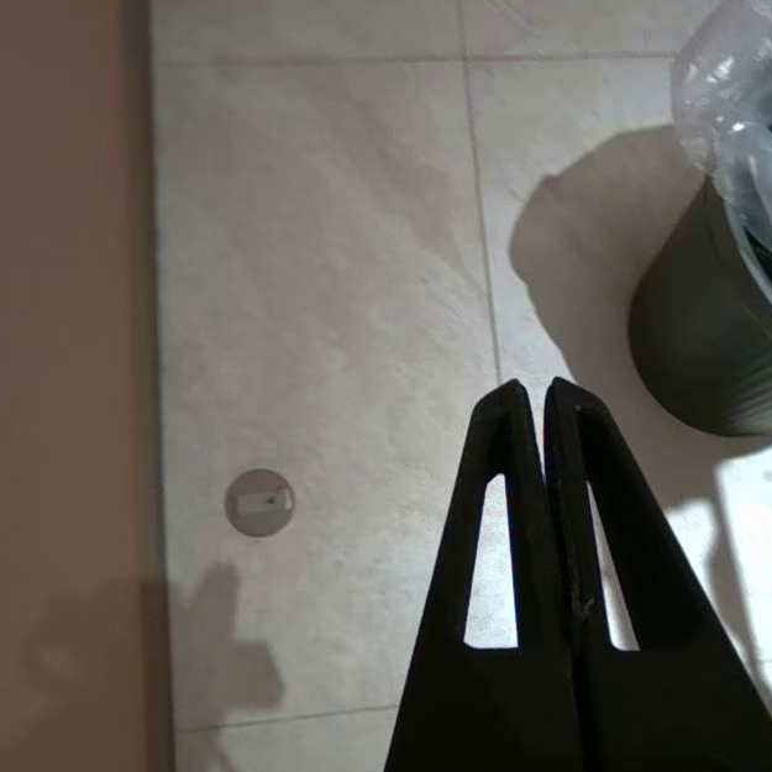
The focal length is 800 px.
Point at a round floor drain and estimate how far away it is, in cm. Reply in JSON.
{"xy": [258, 507], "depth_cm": 70.1}
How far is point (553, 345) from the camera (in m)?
0.754
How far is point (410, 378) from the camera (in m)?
0.736
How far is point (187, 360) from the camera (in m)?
0.722
